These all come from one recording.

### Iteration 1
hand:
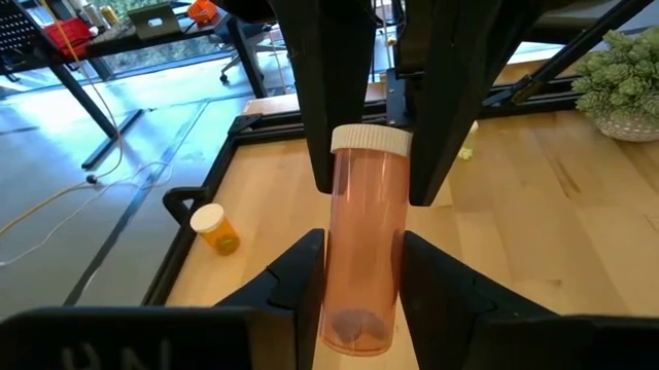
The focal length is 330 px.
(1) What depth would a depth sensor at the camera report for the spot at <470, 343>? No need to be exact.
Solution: 6 cm
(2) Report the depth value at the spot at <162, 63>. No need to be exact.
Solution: 320 cm

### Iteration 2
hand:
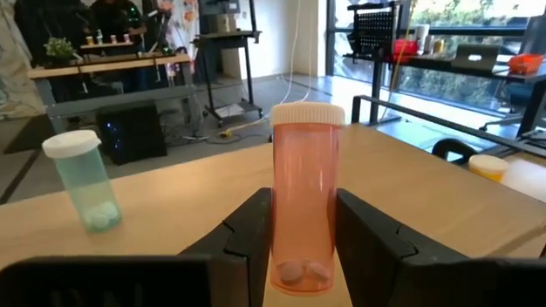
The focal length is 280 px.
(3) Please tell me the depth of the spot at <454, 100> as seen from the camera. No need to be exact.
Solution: 310 cm
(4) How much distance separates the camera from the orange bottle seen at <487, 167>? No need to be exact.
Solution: 38 cm

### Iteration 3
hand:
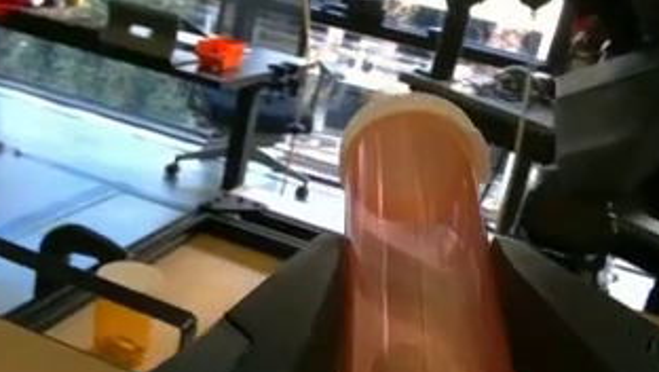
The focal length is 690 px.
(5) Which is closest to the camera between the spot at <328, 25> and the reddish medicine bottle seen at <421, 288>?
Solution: the reddish medicine bottle seen at <421, 288>
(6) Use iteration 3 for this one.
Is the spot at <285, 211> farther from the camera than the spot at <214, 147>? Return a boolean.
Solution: false
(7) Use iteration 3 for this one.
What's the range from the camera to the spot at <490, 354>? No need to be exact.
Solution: 9 cm
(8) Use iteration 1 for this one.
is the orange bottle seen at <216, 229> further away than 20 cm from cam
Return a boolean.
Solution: true
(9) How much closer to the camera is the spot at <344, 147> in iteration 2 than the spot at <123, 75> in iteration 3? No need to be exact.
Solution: 325 cm
